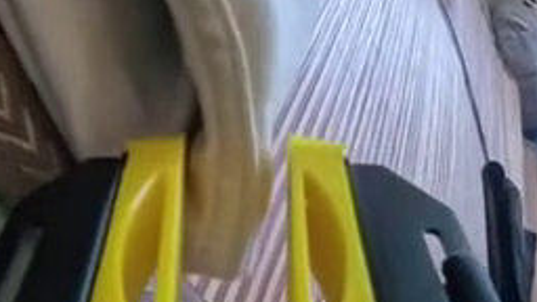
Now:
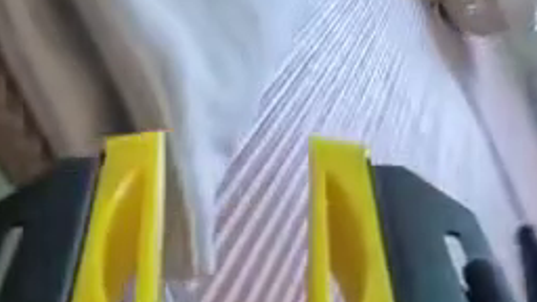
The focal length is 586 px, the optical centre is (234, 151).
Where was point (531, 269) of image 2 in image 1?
[495, 209]
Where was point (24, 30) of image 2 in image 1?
out of view
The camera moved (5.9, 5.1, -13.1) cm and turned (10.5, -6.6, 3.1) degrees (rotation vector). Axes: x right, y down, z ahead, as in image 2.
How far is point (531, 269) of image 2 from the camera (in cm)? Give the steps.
In image 1: (495, 209)
Lens distortion: too large to triangulate
Estimated depth ~ 131.6 cm
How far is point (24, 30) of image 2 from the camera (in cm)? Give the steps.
In image 1: out of view, so can't triangulate
Estimated depth ~ 37.4 cm
